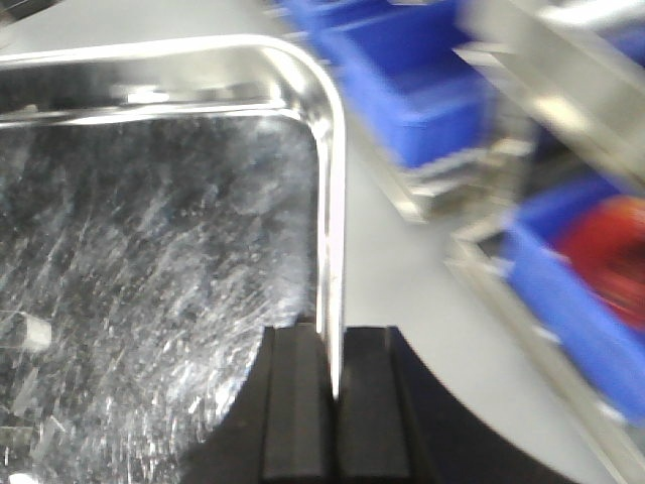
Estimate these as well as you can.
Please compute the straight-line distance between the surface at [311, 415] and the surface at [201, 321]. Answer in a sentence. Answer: It's about 0.075 metres.
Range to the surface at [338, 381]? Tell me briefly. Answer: About 0.100 metres from the camera.
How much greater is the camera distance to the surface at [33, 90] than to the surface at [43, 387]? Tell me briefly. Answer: Something like 0.050 metres.
